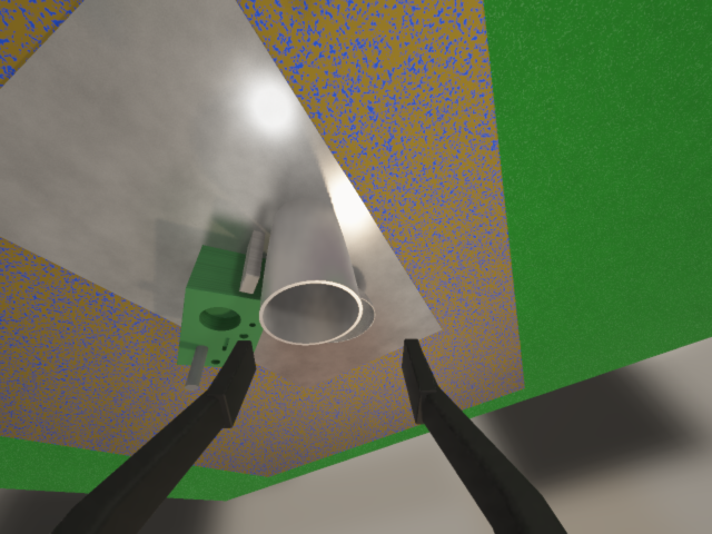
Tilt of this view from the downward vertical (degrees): 44°
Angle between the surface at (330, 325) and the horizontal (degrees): 90°
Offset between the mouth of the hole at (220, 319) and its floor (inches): 0.6 inches
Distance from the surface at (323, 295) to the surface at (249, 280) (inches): 2.6 inches
